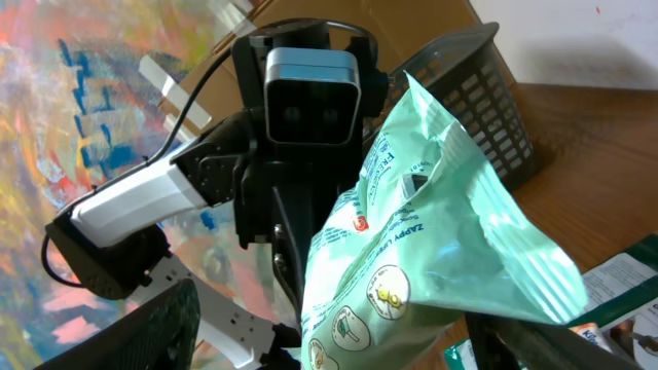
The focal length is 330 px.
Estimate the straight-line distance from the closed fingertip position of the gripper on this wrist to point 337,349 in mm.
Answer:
12

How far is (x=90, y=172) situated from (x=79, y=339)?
23.69 inches

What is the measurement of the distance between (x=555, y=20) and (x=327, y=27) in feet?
2.246

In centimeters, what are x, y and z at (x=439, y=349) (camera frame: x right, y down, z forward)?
(16.6, 24.4, 48.5)

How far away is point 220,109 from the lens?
34.29 inches

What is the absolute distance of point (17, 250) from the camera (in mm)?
990

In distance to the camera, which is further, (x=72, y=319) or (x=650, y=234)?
(x=72, y=319)

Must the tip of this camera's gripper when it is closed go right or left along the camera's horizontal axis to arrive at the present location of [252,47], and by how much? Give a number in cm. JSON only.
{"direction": "left", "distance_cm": 5.2}

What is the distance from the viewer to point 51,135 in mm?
909

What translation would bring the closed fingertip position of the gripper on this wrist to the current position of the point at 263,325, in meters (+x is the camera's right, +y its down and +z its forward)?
(-0.092, 0.176, 0.400)

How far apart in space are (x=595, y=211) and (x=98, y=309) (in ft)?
4.426

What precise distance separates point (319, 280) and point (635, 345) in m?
0.402

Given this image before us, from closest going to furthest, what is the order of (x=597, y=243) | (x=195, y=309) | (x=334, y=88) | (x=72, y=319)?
(x=195, y=309) → (x=334, y=88) → (x=597, y=243) → (x=72, y=319)

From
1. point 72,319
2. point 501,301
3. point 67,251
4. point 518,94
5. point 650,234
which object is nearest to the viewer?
point 501,301

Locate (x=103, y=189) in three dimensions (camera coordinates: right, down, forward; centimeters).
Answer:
(-23.8, 0.7, 35.3)

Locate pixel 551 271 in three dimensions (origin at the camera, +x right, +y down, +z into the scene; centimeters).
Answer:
(4.5, 1.8, 6.5)

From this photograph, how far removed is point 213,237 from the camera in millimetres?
1042

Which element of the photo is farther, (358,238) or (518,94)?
(518,94)

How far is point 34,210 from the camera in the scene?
37.99 inches

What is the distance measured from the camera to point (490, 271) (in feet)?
0.234

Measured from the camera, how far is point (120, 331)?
2.53 inches

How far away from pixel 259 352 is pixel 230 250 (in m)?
0.631

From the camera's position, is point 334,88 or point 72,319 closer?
point 334,88

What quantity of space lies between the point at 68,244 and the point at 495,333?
433 mm

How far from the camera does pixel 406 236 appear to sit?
0.257 feet

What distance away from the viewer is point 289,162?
0.187 meters

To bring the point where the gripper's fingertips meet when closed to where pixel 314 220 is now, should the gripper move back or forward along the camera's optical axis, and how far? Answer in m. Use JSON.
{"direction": "forward", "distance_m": 0.070}
